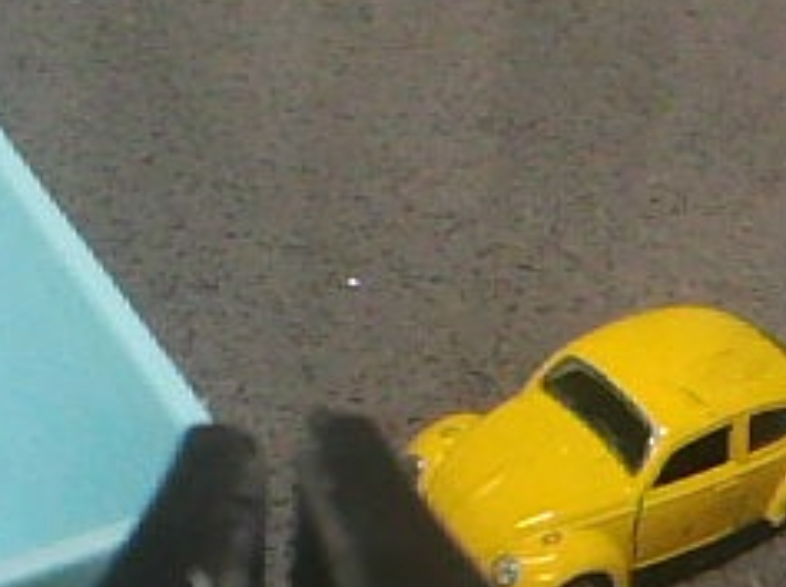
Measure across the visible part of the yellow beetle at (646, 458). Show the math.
Physical span ≈ 4.7 cm
Edge pixels: (590, 333), (687, 547)
Span in the image = √((687 − 590)² + (547 − 333)²) = 235 px
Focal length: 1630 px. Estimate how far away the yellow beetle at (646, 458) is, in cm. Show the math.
Distance from the camera = focal length × physical span / span in the image = 1630 × 4.7 / 235 = 32.6 cm
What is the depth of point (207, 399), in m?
0.37
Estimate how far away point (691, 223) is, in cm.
45.3
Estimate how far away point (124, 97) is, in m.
0.48
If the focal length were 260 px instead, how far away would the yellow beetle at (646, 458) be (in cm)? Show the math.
Distance from the camera = focal length × physical span / span in the image = 260 × 4.7 / 235 = 5.2 cm
